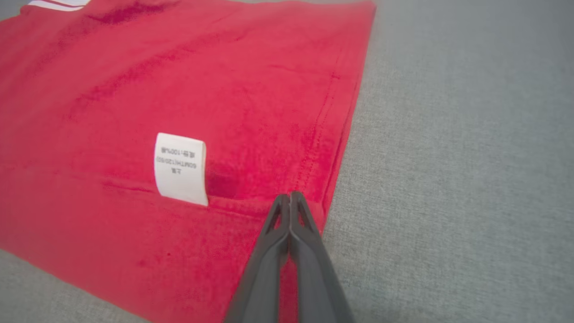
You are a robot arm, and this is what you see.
Question: Give me the range from the camera to point [128, 227]. I need it in centimeters. Round it.
Answer: About 13 centimeters from the camera.

Question: Find the real distance, not the image one, between point [262, 57] and point [323, 229]. I need it in centimeters. Round it.
Answer: They're about 14 centimeters apart.

Question: Where along the depth axis is point [185, 272], counting from the camera in centimeters? Round it.
Answer: I'd say 12 centimeters.

Question: Given point [466, 276] and point [505, 103], return the one closer to the camera.
Answer: Should be point [466, 276].

Question: Between point [389, 93] and point [505, 103], what's the distance in centimeters? Round it.
Answer: About 7 centimeters apart.

Question: Next, the distance between point [466, 276] and point [128, 227]. I need it in centimeters. Round it.
Answer: Best guess: 18 centimeters.

Question: What's the camera depth reading for point [389, 93] in centimeters? Round it.
Answer: Around 15 centimeters.

